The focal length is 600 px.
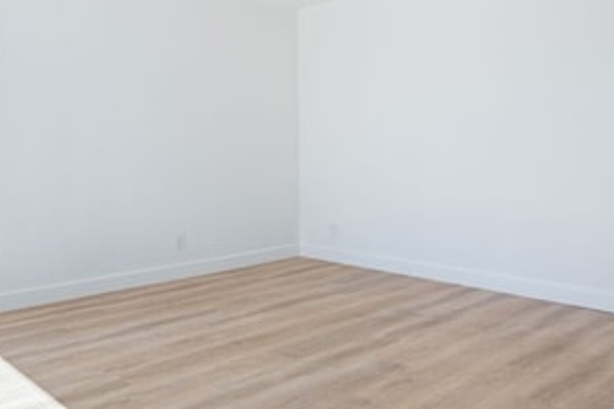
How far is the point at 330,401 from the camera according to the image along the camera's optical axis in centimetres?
287

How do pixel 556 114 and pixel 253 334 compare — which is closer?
pixel 253 334

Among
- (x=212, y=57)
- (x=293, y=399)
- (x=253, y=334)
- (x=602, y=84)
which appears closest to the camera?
(x=293, y=399)

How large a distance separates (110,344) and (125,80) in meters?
2.21

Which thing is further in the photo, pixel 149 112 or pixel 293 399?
pixel 149 112

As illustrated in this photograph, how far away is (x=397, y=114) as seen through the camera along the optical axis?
558cm

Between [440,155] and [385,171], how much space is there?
55cm

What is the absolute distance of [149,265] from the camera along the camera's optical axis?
4.98 meters

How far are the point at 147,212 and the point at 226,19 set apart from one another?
78.3 inches

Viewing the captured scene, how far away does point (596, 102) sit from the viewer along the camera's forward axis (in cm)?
454

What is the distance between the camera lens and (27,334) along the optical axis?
357 cm

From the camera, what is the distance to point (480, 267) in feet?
17.0

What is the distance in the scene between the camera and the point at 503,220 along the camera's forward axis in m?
5.04

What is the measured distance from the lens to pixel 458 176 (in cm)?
525

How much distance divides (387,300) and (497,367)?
53.9 inches

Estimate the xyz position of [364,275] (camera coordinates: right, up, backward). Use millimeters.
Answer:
(469, -609, -5527)

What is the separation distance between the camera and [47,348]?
335cm

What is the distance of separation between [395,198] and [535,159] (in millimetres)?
1249

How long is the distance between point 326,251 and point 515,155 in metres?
2.05

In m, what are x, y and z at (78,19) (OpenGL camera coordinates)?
(-1.76, 1.43, -4.32)

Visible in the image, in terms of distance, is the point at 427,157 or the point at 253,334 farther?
the point at 427,157

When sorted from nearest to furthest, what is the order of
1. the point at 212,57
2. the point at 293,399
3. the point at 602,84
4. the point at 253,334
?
the point at 293,399, the point at 253,334, the point at 602,84, the point at 212,57

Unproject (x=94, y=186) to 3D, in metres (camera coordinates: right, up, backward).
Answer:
(-1.68, 0.15, -4.52)
